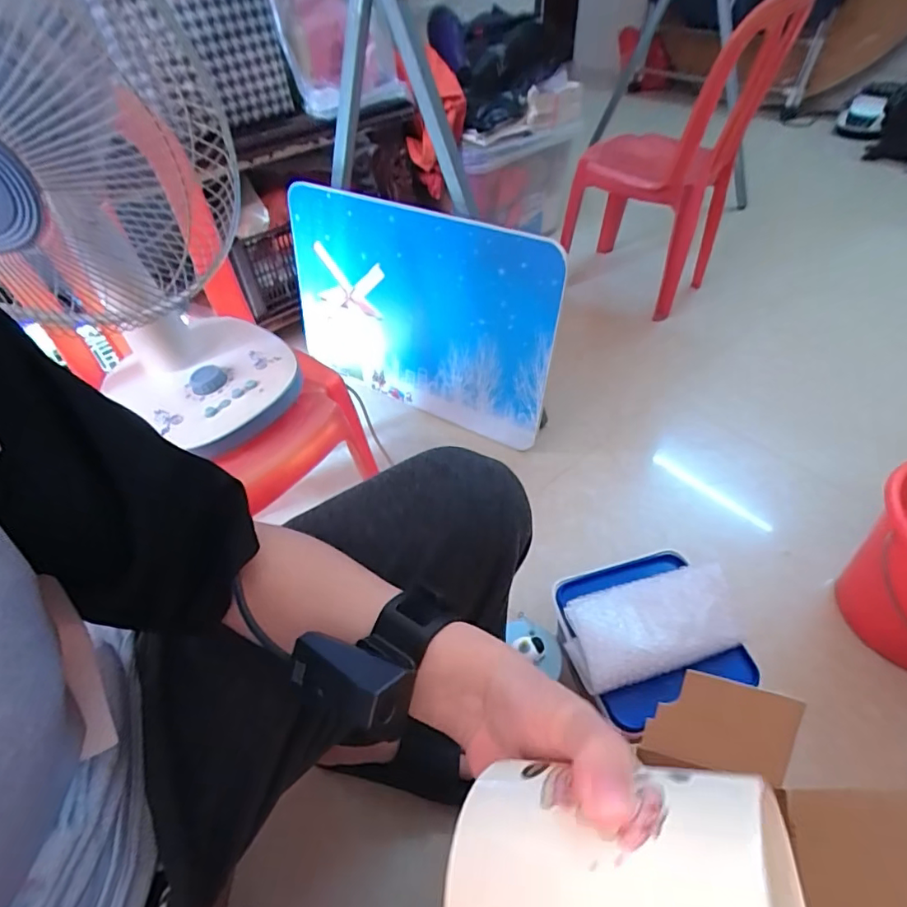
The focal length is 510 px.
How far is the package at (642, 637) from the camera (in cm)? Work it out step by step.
Opposite edges: (567, 650), (731, 597)
Actual span ≈ 20.2 cm
Apparent span = √((731 - 567)² + (650 - 597)²) = 172 px
Distance from the camera = focal length × actual span / apparent span = 510 × 20.2 / 172 = 59.9 cm
